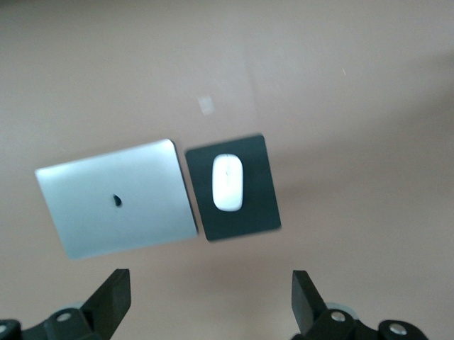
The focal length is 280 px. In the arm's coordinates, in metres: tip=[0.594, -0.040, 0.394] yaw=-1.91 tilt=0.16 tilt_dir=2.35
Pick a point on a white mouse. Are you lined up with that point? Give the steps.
White mouse: at (228, 166)
Going straight down, the gripper lands at: (237, 158)
Offset right in the picture ≈ -0.020 m
Offset up in the picture ≈ -0.016 m
Picture right, in the arm's axes = (cos(yaw), sin(yaw)) = (cos(-1.91), sin(-1.91)) = (-0.333, -0.943)
Picture up, in the arm's axes = (-sin(yaw), cos(yaw)) = (0.943, -0.333)
Move = offset right × picture right + offset up × picture up = -0.020 × (-0.333, -0.943) + (-0.016) × (0.943, -0.333) = (-0.008, 0.024) m
Target = tip + move = (0.594, -0.040) + (-0.008, 0.024) = (0.586, -0.016) m
Length of the move = √((-0.008)² + 0.024²) = 0.025 m
Lined up (within 0.02 m)? 0.025 ≥ 0.02, so no
